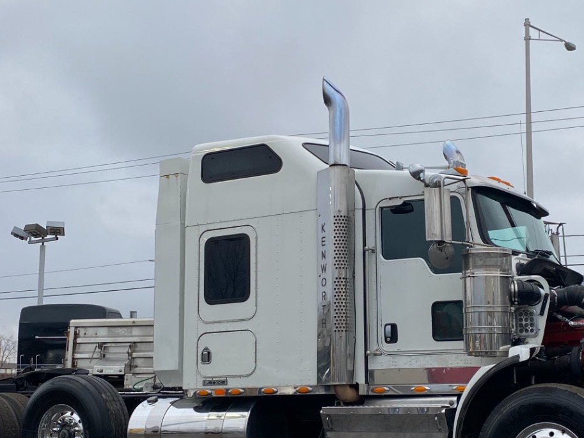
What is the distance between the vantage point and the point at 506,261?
7.42 metres

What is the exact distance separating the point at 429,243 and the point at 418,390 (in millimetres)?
1256

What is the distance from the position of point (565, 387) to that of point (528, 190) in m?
16.4

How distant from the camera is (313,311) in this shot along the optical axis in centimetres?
828

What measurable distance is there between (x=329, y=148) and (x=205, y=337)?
7.13 ft

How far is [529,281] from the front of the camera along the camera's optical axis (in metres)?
7.40

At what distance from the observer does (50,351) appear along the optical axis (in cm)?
1331

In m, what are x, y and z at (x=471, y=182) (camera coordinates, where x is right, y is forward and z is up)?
(1.54, 7.84, 0.31)

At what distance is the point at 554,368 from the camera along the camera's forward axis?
7.55 m

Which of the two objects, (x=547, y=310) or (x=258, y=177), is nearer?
(x=547, y=310)

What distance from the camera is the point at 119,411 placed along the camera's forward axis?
9.30 metres

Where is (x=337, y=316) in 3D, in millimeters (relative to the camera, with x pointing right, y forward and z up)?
(399, 8066, -854)

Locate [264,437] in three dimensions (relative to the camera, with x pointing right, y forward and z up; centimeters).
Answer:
(-25, 866, -205)

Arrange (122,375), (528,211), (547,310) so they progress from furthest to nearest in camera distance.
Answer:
(122,375)
(528,211)
(547,310)

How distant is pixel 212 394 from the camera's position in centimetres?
881

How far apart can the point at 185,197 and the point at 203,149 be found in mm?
510

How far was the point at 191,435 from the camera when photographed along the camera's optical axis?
8.65m

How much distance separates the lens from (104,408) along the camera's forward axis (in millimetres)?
9188

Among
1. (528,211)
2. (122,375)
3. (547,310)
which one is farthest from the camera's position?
(122,375)

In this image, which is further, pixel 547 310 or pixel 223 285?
pixel 223 285

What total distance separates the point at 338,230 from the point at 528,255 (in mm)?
1680

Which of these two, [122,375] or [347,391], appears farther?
[122,375]

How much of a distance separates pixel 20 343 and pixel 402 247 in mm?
7413
